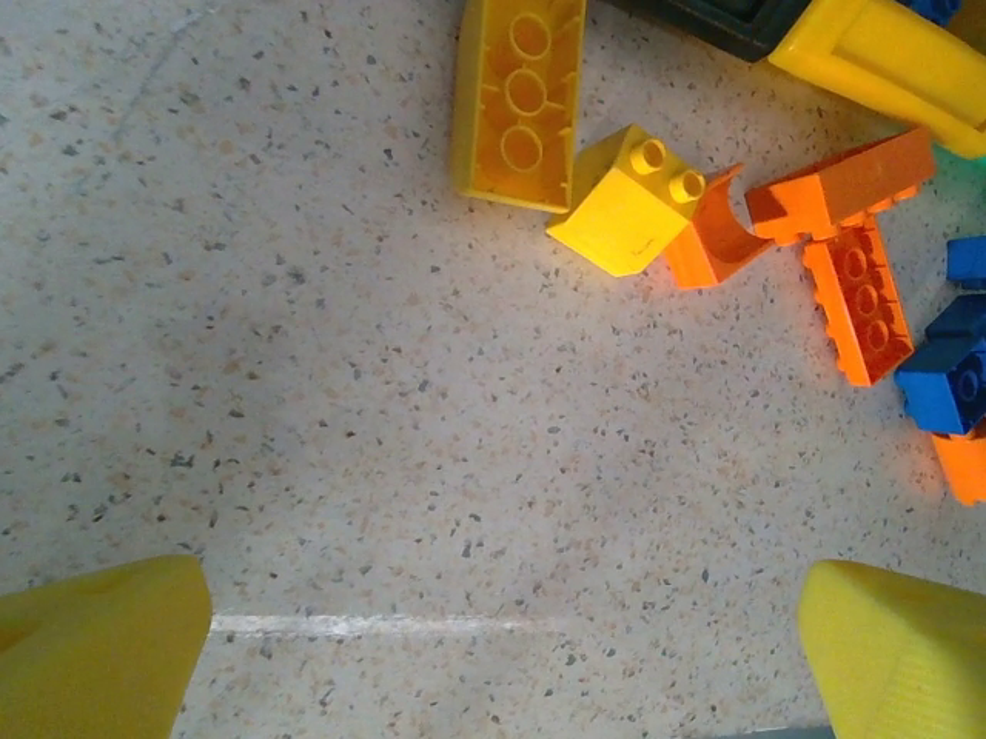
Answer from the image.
Versus the yellow bin at (894, 62), is the small yellow brick at (624, 208) further right or further left in the image?
A: left
B: right
A
The yellow bin at (894, 62) stays where it is. Does the small yellow brick at (624, 208) need to move up or down in the image to get there?
A: up
B: down
A
In terms of the image's left and right, which way does the long yellow brick at (519, 99) go to reach the yellow bin at (894, 62)?
A: right
B: left
A
